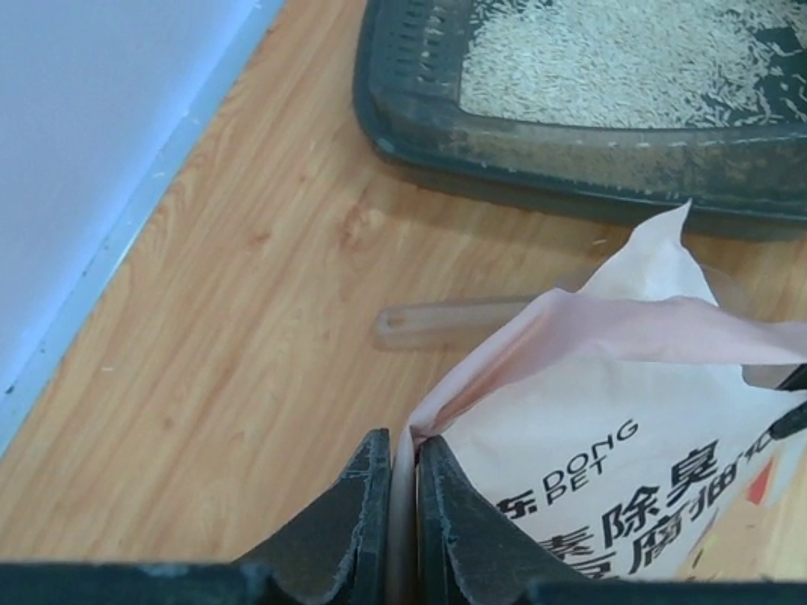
With respect to the fingers, the pale pink printed plastic bag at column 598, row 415 is located on the right.
Measured along the approach axis, the fingertips are short of the litter box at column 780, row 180 by 24 centimetres.
From the lens, the pale pink printed plastic bag is about 18 centimetres away.
Measured left/right from the fingertips, the litter box sits 21 centimetres to the right.
